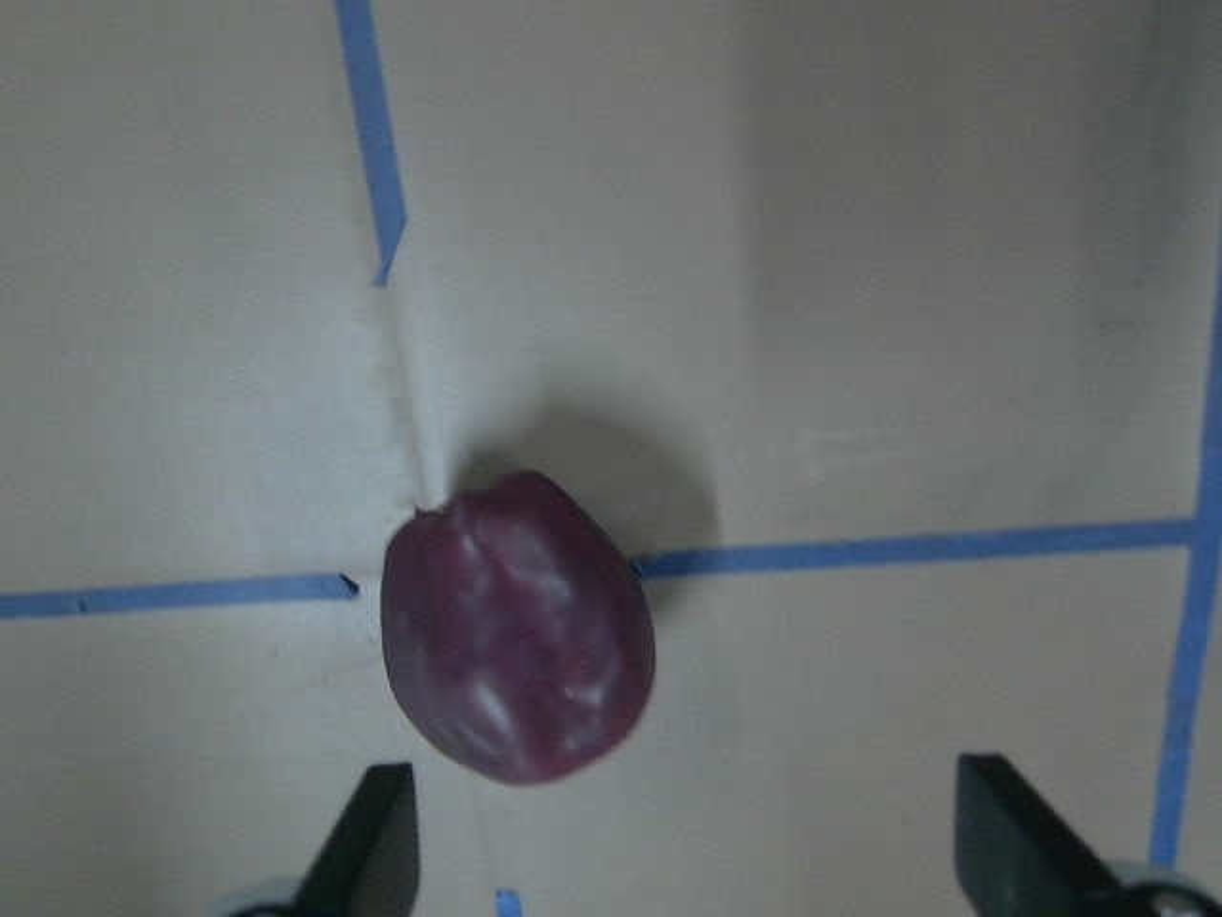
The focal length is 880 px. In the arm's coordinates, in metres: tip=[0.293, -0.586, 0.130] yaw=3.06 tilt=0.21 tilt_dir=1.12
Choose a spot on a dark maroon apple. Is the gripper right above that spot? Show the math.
Dark maroon apple: at (516, 612)
Going straight down, the gripper lands at: (684, 520)
Gap right in the picture ≈ -0.047 m
Gap up in the picture ≈ -0.009 m
Picture right, in the arm's axes = (cos(yaw), sin(yaw)) = (cos(3.06), sin(3.06)) = (-0.997, 0.082)
Picture up, in the arm's axes = (-sin(yaw), cos(yaw)) = (-0.082, -0.997)
Move = gap right · picture right + gap up · picture up = -0.047 · (-0.997, 0.082) + (-0.009) · (-0.082, -0.997) = (0.048, 0.005) m
Goal = tip + move = (0.293, -0.586) + (0.048, 0.005) = (0.341, -0.581) m
Distance to move = √(0.048² + 0.005²) = 0.048 m
Lined up (within 0.02 m)? 0.048 ≥ 0.02, so no
